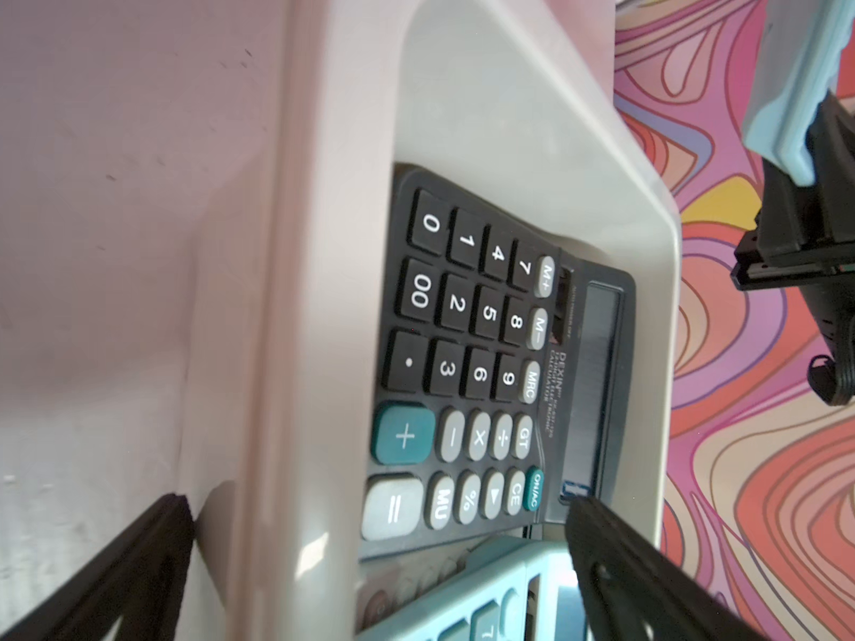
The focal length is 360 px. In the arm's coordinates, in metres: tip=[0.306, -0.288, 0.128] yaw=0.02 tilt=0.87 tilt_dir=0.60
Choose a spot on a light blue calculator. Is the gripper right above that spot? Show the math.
Light blue calculator: pixel (473, 599)
Where the gripper would land: (236, 419)
Gap right in the picture ≈ 0.051 m
Gap up in the picture ≈ -0.056 m
Picture right, in the arm's axes = (cos(yaw), sin(yaw)) = (cos(0.02), sin(0.02)) = (1.000, 0.020)
Picture up, in the arm's axes = (-sin(yaw), cos(yaw)) = (-0.020, 1.000)
Move = gap right × picture right + gap up × picture up = 0.051 × (1.000, 0.020) + (-0.056) × (-0.020, 1.000) = (0.052, -0.055) m
Goal = tip + move = (0.306, -0.288) + (0.052, -0.055) = (0.358, -0.343) m
Length of the move = √(0.052² + (-0.055)²) = 0.076 m
Lined up (within 0.02 m)? 0.076 ≥ 0.02, so no
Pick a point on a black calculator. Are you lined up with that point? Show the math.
Black calculator: pixel (508, 321)
Where the gripper would land: (236, 419)
Gap right in the picture ≈ 0.077 m
Gap up in the picture ≈ 0.045 m
Picture right, in the arm's axes = (cos(yaw), sin(yaw)) = (cos(0.02), sin(0.02)) = (1.000, 0.020)
Picture up, in the arm's axes = (-sin(yaw), cos(yaw)) = (-0.020, 1.000)
Move = gap right × picture right + gap up × picture up = 0.077 × (1.000, 0.020) + 0.045 × (-0.020, 1.000) = (0.076, 0.047) m
Goal = tip + move = (0.306, -0.288) + (0.076, 0.047) = (0.382, -0.241) m
Length of the move = √(0.076² + 0.047²) = 0.089 m
Lined up (within 0.02 m)? 0.089 ≥ 0.02, so no
